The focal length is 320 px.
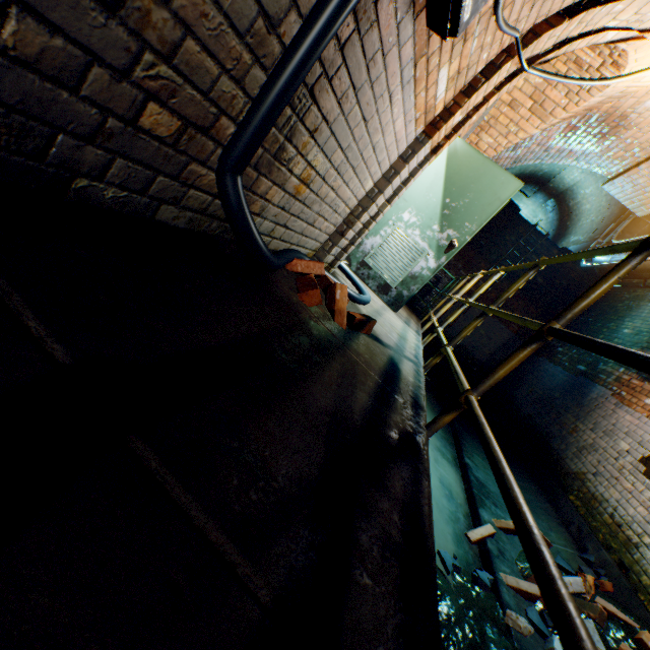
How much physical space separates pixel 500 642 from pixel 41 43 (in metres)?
3.63

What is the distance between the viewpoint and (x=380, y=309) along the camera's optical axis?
3.72 m

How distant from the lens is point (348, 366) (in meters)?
1.52

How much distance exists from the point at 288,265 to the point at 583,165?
612 centimetres

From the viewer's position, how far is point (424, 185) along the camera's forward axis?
4242 mm

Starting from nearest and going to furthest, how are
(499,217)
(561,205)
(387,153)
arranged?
(387,153) < (499,217) < (561,205)

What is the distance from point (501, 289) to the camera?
1023cm

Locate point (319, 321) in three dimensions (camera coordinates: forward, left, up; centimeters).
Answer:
(172, 3, 2)

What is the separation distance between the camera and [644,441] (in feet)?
14.7

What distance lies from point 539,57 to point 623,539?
16.6 ft

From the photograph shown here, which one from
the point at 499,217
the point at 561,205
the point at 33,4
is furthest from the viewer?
the point at 561,205

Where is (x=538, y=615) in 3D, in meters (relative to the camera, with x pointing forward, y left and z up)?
(2.68, -1.76, -2.40)

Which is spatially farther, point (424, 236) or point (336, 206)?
point (424, 236)

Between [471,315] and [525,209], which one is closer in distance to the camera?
[471,315]

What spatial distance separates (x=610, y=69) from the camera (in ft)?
10.4

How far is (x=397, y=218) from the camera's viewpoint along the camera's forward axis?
4.38 meters

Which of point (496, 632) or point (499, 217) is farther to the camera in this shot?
point (499, 217)

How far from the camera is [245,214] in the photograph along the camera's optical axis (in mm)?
1240

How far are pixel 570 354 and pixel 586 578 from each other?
5.89 meters

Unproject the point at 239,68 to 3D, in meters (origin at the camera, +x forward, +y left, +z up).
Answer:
(1.00, 0.26, 0.79)

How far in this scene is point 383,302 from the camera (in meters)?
4.47

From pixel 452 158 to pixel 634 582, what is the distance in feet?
16.7

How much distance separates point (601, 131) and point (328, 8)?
539cm
